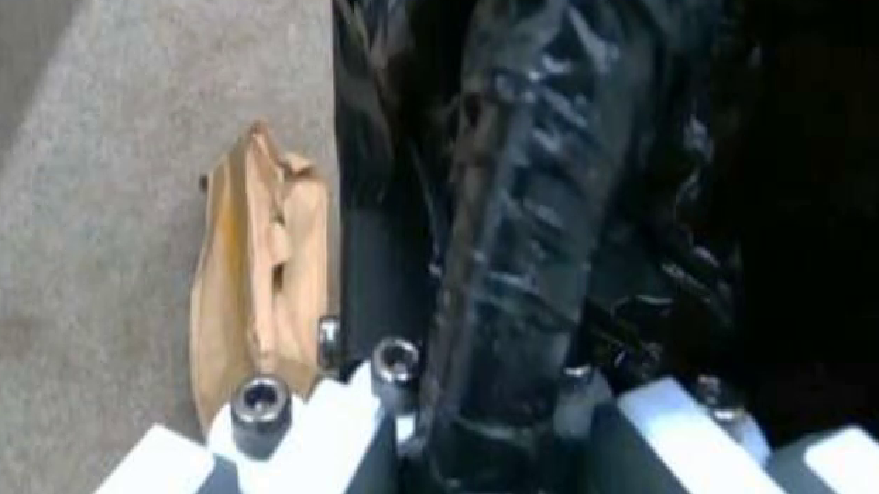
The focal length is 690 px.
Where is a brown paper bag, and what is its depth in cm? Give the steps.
Pixel: (260, 282)
Edge pixels: (195, 276), (326, 278)
Size in the image = sqrt((326 - 195)^2 + (278 - 276)^2) = 131 px
True size: about 9.4 cm
Distance = focal length * true size / size in the image = 690 * 9.4 / 131 = 49.5 cm
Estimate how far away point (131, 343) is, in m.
0.491
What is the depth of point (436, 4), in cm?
10.2
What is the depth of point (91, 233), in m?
0.521
